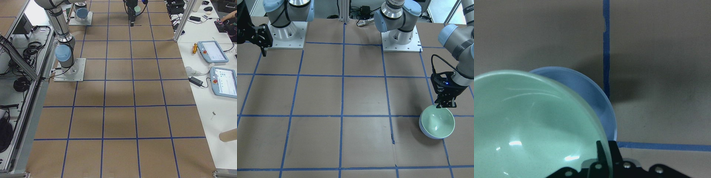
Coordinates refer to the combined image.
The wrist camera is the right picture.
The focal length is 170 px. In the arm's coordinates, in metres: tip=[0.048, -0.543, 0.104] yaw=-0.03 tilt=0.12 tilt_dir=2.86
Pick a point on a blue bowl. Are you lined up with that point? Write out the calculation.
Blue bowl: pixel (585, 92)
Where the gripper would land: (609, 126)
Gap right in the image ≈ -0.035 m
Gap up in the image ≈ 0.046 m
Image right, in the arm's axes = (cos(yaw), sin(yaw)) = (cos(-0.03), sin(-0.03)) = (1.000, -0.030)
Image up, in the arm's axes = (-sin(yaw), cos(yaw)) = (0.030, 1.000)
Move = gap right · image right + gap up · image up = -0.035 · (1.000, -0.030) + 0.046 · (0.030, 1.000) = (-0.034, 0.047) m
Target = tip + move = (0.048, -0.543) + (-0.034, 0.047) = (0.014, -0.496) m
Length of the move = √((-0.034)² + 0.047²) = 0.058 m
Lined up (within 0.02 m)? 0.058 ≥ 0.02, so no
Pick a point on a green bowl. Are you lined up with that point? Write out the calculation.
Green bowl: pixel (529, 126)
Where the gripper would land: (609, 126)
Gap right in the image ≈ -0.080 m
Gap up in the image ≈ 0.020 m
Image right, in the arm's axes = (cos(yaw), sin(yaw)) = (cos(-0.03), sin(-0.03)) = (1.000, -0.030)
Image up, in the arm's axes = (-sin(yaw), cos(yaw)) = (0.030, 1.000)
Move = gap right · image right + gap up · image up = -0.080 · (1.000, -0.030) + 0.020 · (0.030, 1.000) = (-0.079, 0.022) m
Target = tip + move = (0.048, -0.543) + (-0.079, 0.022) = (-0.031, -0.521) m
Length of the move = √((-0.079)² + 0.022²) = 0.082 m
Lined up (within 0.02 m)? 0.082 ≥ 0.02, so no
